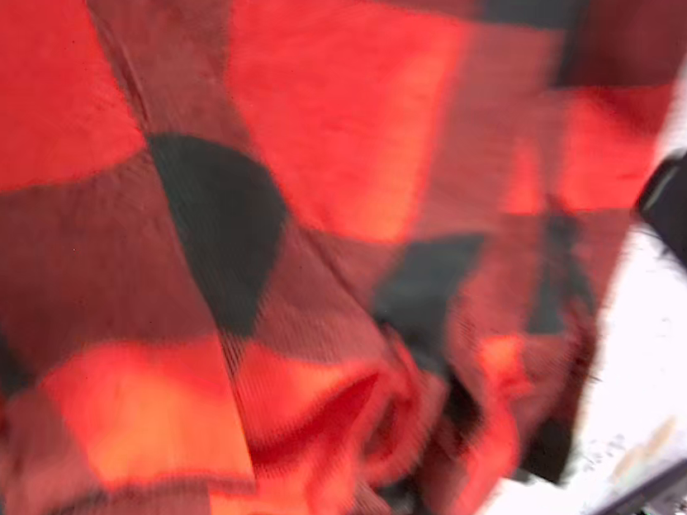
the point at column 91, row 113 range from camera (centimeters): 8.2
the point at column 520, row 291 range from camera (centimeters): 16.4
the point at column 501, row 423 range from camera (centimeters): 17.6
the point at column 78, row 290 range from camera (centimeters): 9.0
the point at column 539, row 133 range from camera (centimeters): 14.8
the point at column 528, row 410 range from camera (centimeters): 18.9
